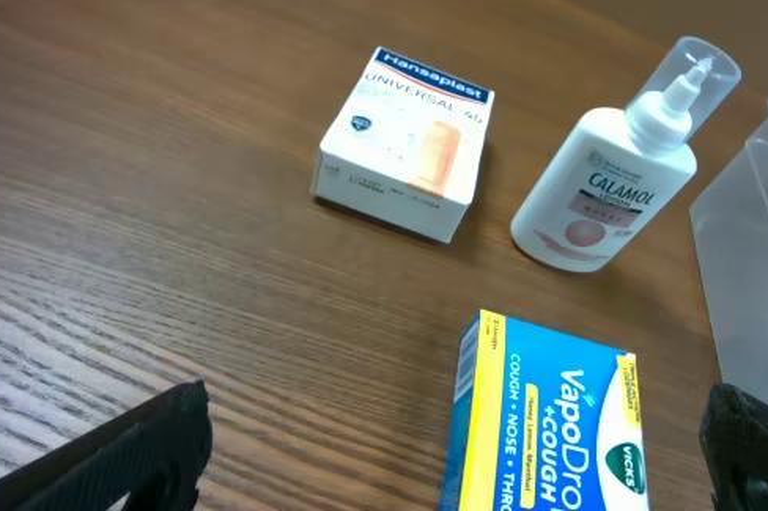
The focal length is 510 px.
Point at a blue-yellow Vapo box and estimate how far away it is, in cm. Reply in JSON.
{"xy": [546, 431], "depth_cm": 20.3}
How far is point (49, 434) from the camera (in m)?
0.17
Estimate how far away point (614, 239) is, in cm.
27.7
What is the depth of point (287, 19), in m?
0.37
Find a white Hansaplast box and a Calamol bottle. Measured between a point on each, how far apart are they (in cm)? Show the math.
White Hansaplast box: at (400, 151), depth ≈ 26.3 cm
Calamol bottle: at (620, 170), depth ≈ 23.9 cm
Offset in the image plane ≈ 10.7 cm
Depth offset = 26.3 − 23.9 = 2.4 cm
Straight-line distance = √(offset in the image plane² + depth offset²) = √(10.7² + 2.4²) = 11.0 cm
